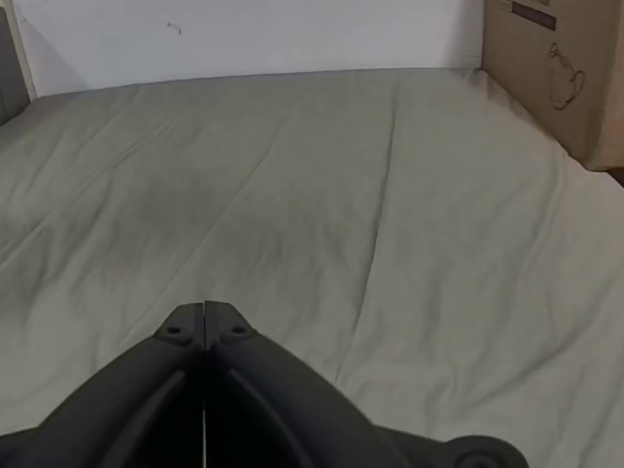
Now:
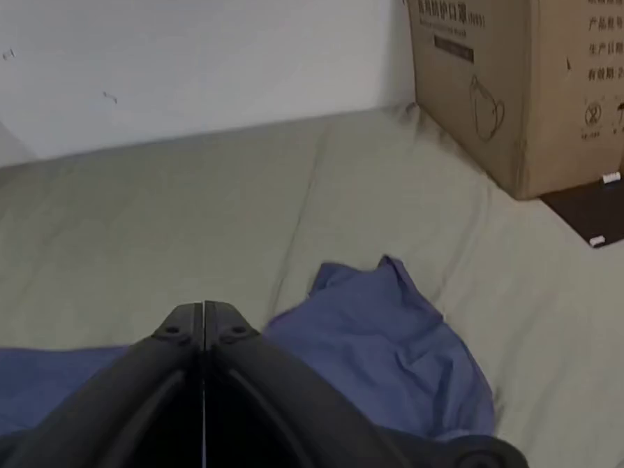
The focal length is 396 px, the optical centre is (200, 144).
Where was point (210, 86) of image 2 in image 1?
[280, 26]
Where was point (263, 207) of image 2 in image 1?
[347, 146]
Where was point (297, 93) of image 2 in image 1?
[367, 43]
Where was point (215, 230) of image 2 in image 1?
[300, 165]
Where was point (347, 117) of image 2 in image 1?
[416, 73]
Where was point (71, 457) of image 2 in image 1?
on the gripper
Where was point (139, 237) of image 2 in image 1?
[218, 166]
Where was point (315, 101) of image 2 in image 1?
[384, 53]
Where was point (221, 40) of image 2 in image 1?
out of view
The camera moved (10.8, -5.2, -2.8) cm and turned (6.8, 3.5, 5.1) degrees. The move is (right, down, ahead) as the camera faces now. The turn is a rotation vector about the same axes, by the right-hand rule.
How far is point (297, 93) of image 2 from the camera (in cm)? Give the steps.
Same point in image 1: (367, 43)
Lens distortion: too large to triangulate
Estimated depth: about 114.0 cm
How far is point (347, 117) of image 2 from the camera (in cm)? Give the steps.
Same point in image 1: (416, 73)
Lens distortion: too large to triangulate
Estimated depth: about 106.5 cm
